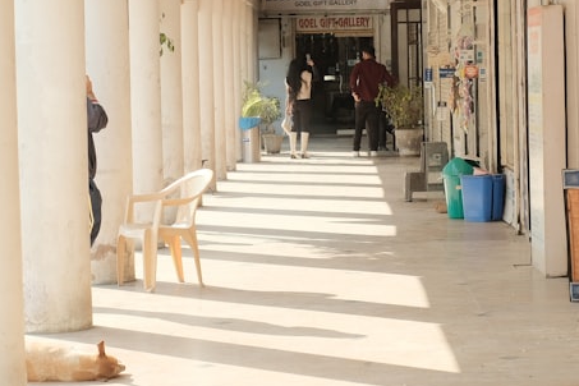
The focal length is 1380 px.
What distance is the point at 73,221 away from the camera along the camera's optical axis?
8.27 meters

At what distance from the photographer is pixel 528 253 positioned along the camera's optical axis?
36.0 feet

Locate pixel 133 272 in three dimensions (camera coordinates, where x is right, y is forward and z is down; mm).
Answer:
(-1170, 10442, 597)

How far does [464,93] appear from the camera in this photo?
15.5 metres

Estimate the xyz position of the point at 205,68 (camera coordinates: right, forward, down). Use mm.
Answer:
(-1157, 18898, -1707)

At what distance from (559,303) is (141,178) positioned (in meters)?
4.74

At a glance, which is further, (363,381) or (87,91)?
(87,91)

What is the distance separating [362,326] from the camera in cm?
828

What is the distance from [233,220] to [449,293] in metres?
5.37

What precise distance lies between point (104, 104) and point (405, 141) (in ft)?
44.5

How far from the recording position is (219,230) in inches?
532

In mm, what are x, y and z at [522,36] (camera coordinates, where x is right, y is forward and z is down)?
(1937, 11464, -1303)

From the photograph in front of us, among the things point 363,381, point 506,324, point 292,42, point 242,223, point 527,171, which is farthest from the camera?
point 292,42

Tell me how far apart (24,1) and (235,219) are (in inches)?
261

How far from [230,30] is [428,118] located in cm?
358

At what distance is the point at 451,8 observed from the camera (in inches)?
694

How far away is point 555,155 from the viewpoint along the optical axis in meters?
9.92

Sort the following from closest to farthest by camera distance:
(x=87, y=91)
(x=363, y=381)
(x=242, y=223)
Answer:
(x=363, y=381), (x=87, y=91), (x=242, y=223)

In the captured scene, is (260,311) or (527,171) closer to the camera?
(260,311)

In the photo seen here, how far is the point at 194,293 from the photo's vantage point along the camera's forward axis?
31.8 ft

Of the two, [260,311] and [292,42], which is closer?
[260,311]

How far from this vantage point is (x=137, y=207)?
12.2m

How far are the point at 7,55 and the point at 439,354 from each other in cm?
273
